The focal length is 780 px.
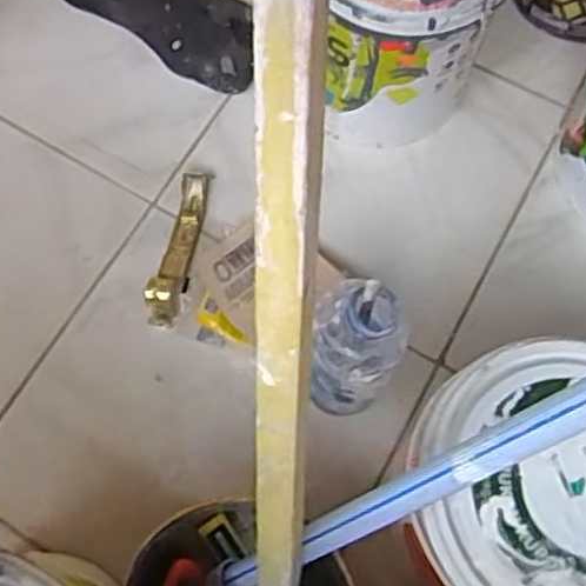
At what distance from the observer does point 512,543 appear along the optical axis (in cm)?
46.9

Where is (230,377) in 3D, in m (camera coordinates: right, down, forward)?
(-0.056, 0.071, 0.684)

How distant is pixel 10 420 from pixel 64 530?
0.104m

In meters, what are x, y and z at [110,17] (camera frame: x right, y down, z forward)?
(-0.190, -0.286, 0.764)

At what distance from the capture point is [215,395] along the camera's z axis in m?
0.681

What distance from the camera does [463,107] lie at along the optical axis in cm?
78.4

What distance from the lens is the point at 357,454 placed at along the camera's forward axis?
2.254ft

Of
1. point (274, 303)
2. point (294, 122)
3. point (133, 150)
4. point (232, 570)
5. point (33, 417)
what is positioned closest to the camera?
point (294, 122)

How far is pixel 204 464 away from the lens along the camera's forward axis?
663 mm

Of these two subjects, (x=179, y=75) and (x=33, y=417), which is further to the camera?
(x=179, y=75)

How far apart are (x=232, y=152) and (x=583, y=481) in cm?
43.9

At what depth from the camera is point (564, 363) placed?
1.631 feet

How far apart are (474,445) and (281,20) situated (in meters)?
0.245

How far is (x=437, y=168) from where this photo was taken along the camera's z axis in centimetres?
75.7

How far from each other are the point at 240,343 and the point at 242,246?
85 millimetres

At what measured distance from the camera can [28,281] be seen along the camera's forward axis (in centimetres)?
71.9

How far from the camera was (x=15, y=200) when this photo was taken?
0.739 meters

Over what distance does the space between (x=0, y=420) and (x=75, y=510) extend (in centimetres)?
10.2

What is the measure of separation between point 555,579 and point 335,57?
0.415 m

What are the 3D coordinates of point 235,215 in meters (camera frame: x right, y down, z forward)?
(-0.055, -0.074, 0.724)

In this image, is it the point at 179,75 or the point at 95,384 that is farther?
the point at 179,75

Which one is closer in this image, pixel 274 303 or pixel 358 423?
pixel 274 303

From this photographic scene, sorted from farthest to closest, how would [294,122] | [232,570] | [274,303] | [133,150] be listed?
[133,150] → [232,570] → [274,303] → [294,122]
